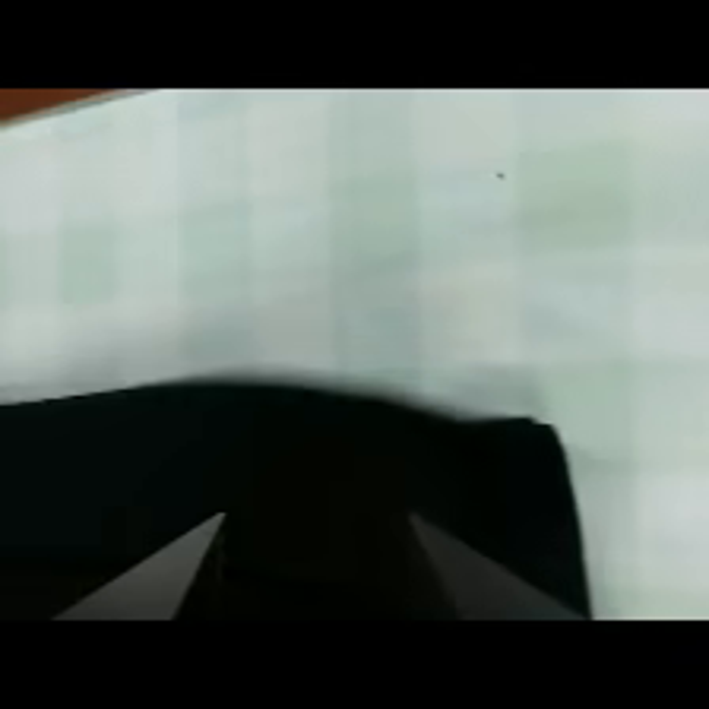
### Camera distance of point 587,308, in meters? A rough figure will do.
roughly 0.28 m

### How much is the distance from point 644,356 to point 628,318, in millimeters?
roughly 15 mm

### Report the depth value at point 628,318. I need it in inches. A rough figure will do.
roughly 11 in

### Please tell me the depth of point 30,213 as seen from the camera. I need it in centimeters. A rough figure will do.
roughly 41 cm

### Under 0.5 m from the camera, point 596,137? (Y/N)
Y

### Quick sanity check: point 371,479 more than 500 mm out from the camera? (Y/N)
N

